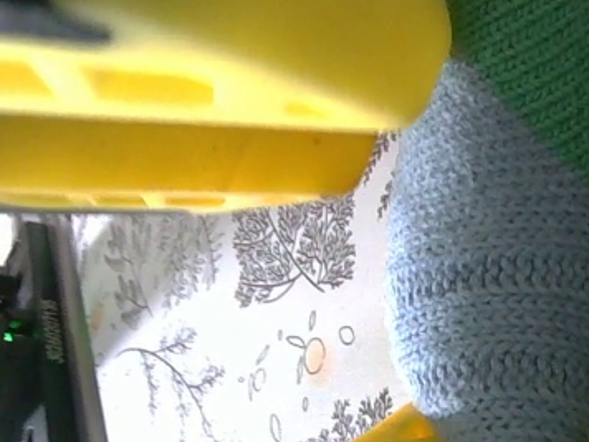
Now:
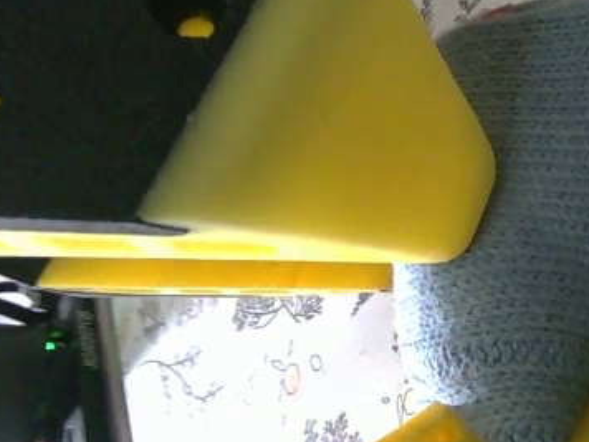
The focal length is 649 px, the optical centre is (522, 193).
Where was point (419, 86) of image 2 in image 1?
moved
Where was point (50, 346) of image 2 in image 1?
[8, 338]
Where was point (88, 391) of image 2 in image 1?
[52, 388]
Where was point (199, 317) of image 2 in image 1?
[192, 296]
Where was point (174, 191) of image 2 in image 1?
moved
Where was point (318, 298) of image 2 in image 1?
[347, 262]
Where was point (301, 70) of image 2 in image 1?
moved
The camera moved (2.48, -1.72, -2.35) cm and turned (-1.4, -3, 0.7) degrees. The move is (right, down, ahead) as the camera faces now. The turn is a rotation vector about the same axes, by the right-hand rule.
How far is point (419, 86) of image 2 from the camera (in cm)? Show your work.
Same point in image 1: it moved, so can't triangulate
Depth by eye: about 6.8 cm
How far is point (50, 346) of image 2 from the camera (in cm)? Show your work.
Same point in image 1: (8, 338)
Lens distortion: too large to triangulate
Depth by eye: about 31.7 cm
